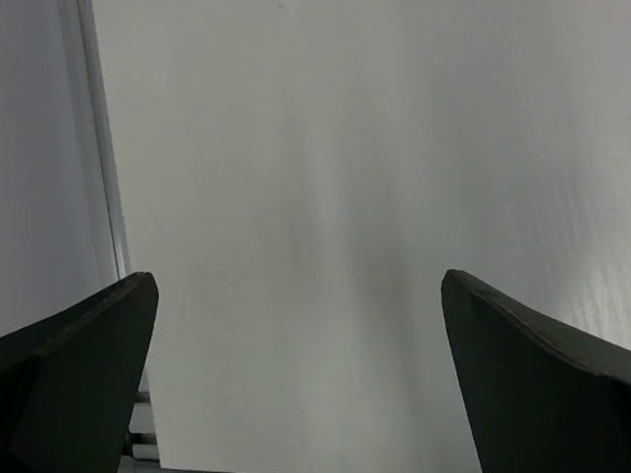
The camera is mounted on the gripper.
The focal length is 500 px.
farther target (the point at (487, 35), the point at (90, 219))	the point at (90, 219)
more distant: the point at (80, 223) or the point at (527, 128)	the point at (80, 223)
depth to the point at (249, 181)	11.3 in
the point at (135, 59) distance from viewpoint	12.4 in
